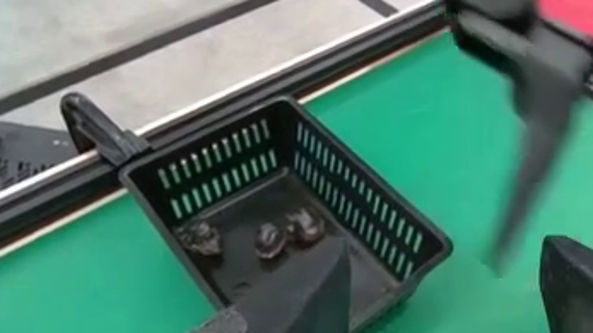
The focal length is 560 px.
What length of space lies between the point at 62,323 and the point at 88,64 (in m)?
1.39

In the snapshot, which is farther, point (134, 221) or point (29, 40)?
point (29, 40)

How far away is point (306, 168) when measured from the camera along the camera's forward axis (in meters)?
0.38

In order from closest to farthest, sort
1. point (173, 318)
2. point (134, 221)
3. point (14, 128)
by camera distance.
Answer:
point (173, 318) → point (134, 221) → point (14, 128)

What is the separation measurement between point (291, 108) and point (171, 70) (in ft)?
4.17

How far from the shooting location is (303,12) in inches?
68.70

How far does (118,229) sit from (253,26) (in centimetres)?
139.7

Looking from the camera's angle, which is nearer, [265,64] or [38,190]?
[38,190]

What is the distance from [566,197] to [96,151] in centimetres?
32.6

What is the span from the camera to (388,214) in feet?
1.04

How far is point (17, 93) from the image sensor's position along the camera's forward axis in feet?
5.09

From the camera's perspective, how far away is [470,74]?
0.46 m

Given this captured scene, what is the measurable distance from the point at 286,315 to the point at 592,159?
38.4 cm

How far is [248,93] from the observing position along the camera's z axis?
0.44 m

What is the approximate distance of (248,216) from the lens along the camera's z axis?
1.218ft

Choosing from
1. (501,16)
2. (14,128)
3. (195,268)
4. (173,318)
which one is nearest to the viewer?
(501,16)

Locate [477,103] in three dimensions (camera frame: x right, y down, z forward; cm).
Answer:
(14.7, -5.1, 43.3)

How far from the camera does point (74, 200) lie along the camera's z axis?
15.26 inches

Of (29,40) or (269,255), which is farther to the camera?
(29,40)

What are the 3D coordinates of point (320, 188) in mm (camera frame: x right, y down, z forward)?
(17, 15, 368)

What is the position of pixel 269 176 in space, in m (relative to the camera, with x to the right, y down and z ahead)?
(-0.017, 0.007, 0.390)

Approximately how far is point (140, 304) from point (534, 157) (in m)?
0.25

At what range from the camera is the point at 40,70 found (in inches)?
63.18
